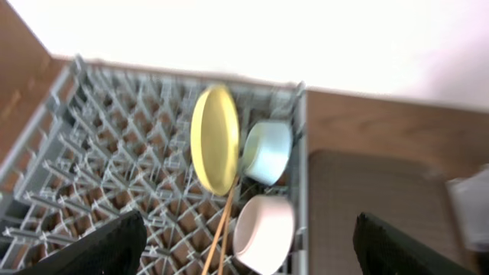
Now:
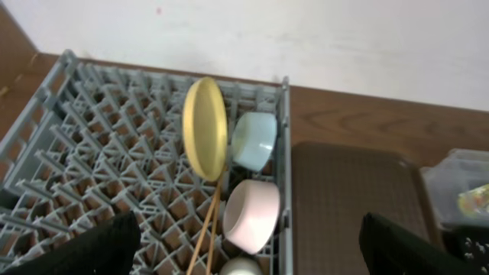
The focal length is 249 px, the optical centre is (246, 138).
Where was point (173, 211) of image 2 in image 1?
[183, 224]
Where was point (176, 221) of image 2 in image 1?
[185, 235]
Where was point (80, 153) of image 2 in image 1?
[89, 162]
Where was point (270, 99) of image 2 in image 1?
[285, 105]
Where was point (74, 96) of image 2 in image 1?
[84, 103]
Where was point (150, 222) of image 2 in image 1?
[158, 236]
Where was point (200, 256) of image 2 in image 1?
[210, 273]
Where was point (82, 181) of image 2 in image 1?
[91, 191]
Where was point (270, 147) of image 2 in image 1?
[284, 158]
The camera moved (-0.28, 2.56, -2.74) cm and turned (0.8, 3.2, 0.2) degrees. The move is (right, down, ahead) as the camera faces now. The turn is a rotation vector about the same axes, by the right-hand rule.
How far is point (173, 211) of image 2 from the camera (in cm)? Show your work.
Same point in image 1: (183, 224)
Lens distortion: small
Corrected for the turn = (183, 224) rotated by (-0.8, -3.2, -0.2) degrees = (168, 230)
Disparity in y = 230 - 211 = 19 px
Pixels from centre = 230 - 138 = 92 px
Depth = (focal length * move down - pixels from centre * move ahead) / disparity = (249 * 2.56 - 92 * (-2.74)) / 19 = (637.44 - (-252.08)) / 19 = 889.52 / 19 = 46.8 cm
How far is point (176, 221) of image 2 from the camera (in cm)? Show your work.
Same point in image 1: (185, 235)
Lens distortion: small
Corrected for the turn = (185, 235) rotated by (-0.8, -3.2, -0.2) degrees = (170, 241)
Disparity in y = 241 - 221 = 20 px
Pixels from centre = 241 - 138 = 103 px
Depth = (focal length * move down - pixels from centre * move ahead) / disparity = (249 * 2.56 - 103 * (-2.74)) / 20 = (637.44 - (-282.22)) / 20 = 919.66 / 20 = 46.0 cm
